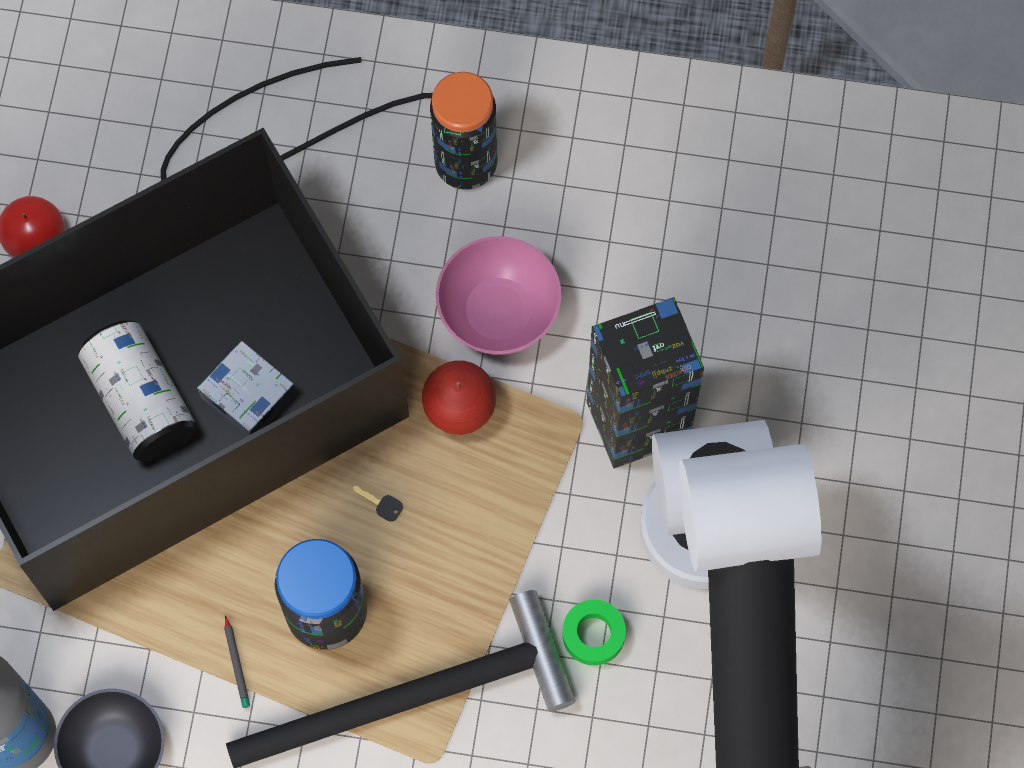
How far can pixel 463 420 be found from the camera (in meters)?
2.429

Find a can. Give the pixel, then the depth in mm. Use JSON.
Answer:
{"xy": [137, 390], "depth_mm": 2422}

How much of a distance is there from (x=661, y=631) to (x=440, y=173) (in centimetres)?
50.0

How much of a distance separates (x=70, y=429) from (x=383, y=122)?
43.4 centimetres

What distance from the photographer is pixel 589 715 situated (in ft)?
7.858

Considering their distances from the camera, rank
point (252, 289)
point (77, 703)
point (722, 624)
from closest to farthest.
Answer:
point (722, 624), point (77, 703), point (252, 289)

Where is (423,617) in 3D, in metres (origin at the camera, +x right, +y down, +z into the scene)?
(-0.082, 0.217, 2.422)

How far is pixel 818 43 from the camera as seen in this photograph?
3587mm

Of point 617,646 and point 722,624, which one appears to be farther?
point 617,646

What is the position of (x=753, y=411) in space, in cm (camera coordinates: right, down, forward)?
(23.1, 2.6, 248.7)

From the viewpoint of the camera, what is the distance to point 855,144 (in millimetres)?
2574

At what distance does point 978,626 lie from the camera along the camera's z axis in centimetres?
242.0

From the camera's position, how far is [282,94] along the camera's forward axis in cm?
259.5

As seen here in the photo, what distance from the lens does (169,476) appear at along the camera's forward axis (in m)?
2.464

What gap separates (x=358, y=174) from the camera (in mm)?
2567

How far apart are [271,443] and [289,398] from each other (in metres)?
0.146

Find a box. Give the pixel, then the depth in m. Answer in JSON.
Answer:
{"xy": [247, 390], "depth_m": 2.456}

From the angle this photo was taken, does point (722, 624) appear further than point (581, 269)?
No

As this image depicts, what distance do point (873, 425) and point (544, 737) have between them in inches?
17.11
